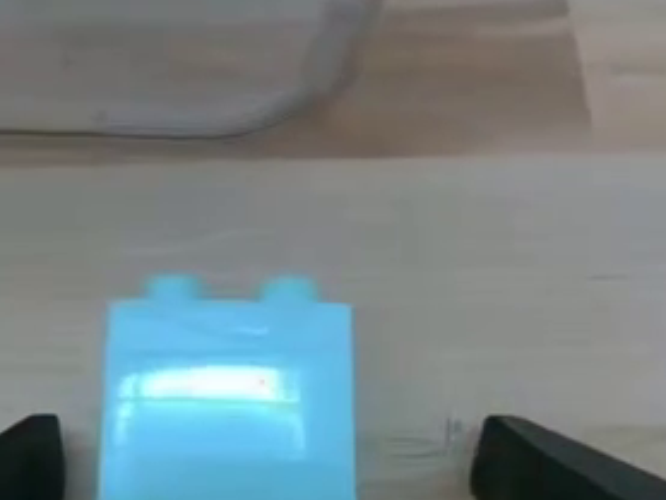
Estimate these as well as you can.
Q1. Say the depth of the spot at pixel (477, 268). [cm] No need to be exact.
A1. Approximately 12 cm

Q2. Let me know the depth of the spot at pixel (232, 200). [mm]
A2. Approximately 120 mm

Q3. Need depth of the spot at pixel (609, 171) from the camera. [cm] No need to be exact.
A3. Approximately 13 cm

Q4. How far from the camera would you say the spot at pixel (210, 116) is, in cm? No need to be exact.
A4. Approximately 12 cm

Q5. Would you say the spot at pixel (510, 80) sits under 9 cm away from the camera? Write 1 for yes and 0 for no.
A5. 0

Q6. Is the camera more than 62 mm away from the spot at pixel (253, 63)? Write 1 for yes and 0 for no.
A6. 1

